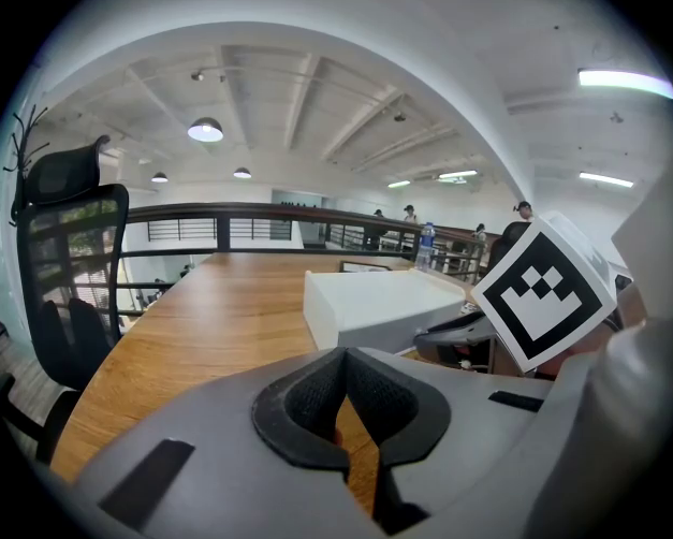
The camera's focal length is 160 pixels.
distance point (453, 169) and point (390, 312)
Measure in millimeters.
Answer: Around 5761 millimeters.
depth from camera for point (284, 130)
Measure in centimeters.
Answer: I'd estimate 354.7 centimeters.
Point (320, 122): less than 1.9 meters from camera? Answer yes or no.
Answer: no
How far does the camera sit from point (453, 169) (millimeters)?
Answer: The camera is 3700 millimeters from point (453, 169).
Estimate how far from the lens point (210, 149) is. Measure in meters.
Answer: 3.632 meters from the camera.
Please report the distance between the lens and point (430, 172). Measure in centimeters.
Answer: Maybe 434.4 centimeters.
